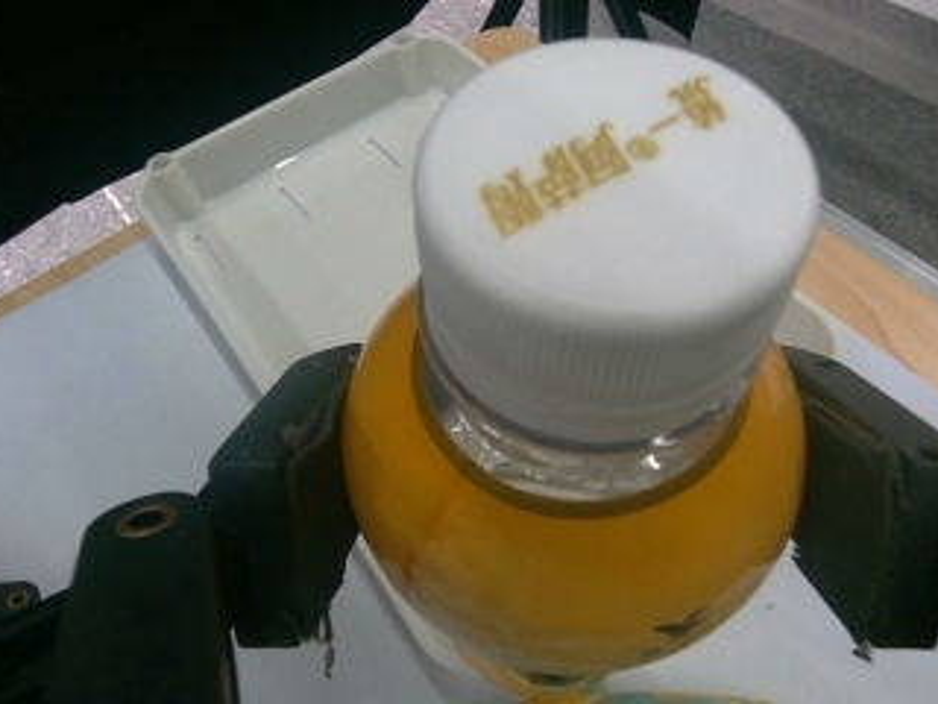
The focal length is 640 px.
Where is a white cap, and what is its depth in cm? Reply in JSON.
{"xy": [617, 180], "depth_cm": 5.2}
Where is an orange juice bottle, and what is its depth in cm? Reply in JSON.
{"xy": [573, 438], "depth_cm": 6.0}
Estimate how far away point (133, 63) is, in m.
0.970
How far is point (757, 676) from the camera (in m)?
0.235
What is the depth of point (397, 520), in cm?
7.5
